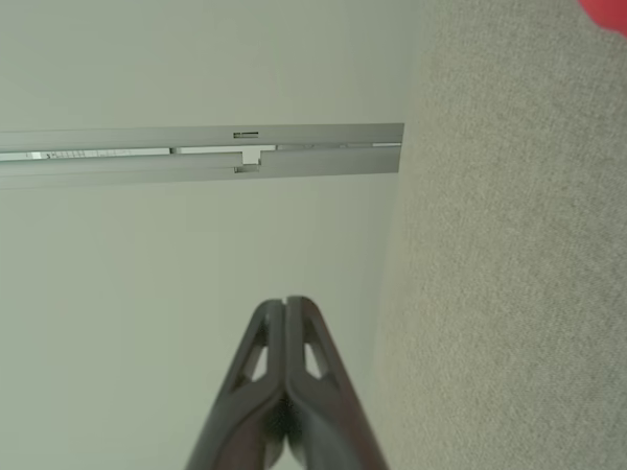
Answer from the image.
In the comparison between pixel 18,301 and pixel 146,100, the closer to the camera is pixel 146,100.
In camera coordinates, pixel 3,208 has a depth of 715 mm.
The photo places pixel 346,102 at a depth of 730 mm.
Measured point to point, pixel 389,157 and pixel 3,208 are 561 mm apart.
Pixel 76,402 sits 911 mm from the camera.
